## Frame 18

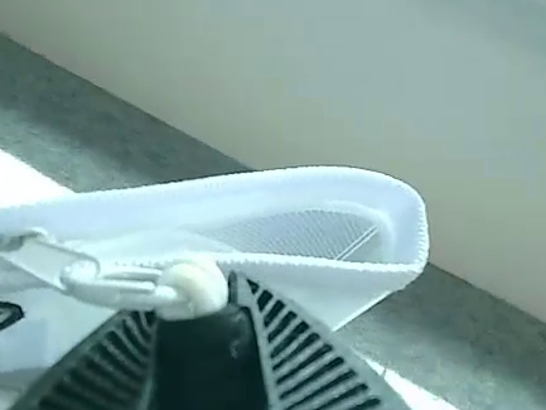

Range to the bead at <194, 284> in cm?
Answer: around 12cm
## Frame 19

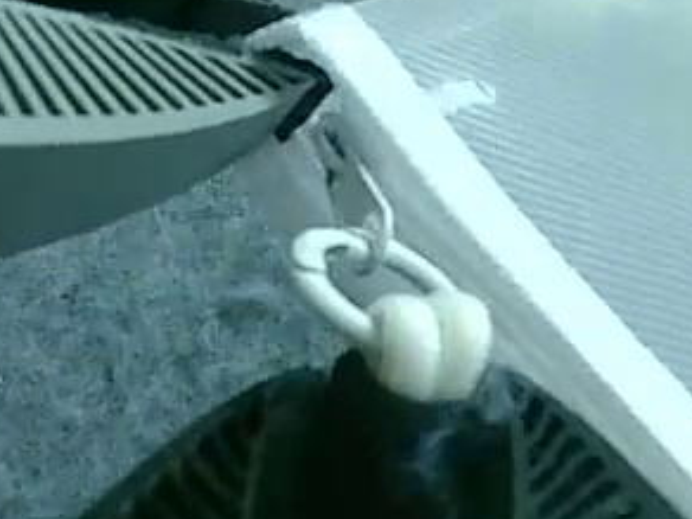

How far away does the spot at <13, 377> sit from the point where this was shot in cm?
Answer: around 25cm
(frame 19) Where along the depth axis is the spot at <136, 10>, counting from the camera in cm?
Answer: around 16cm
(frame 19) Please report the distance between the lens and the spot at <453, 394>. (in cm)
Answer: around 11cm
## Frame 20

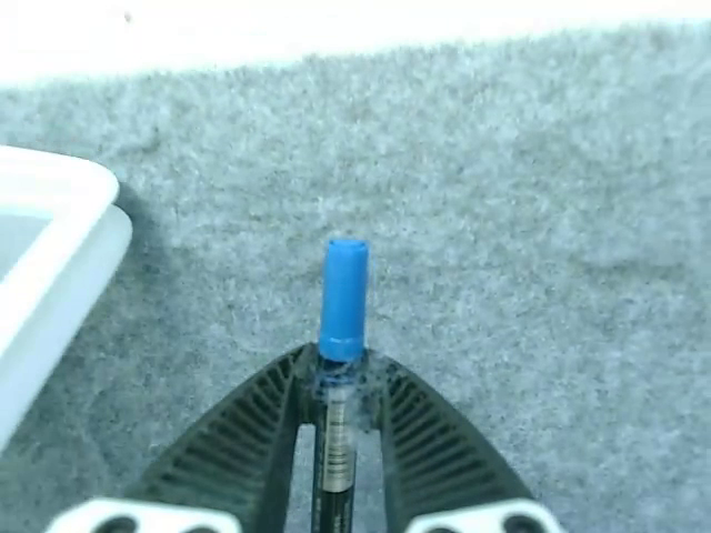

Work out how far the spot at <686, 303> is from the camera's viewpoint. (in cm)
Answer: around 15cm
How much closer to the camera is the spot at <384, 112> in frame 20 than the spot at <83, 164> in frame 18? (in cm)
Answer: 32cm
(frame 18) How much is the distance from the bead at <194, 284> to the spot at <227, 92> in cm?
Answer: around 42cm
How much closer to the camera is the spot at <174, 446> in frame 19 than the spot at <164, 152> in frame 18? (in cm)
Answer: 43cm
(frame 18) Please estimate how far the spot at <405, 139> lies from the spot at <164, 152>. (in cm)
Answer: around 22cm
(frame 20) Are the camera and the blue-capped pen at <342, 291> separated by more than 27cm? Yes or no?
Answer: no
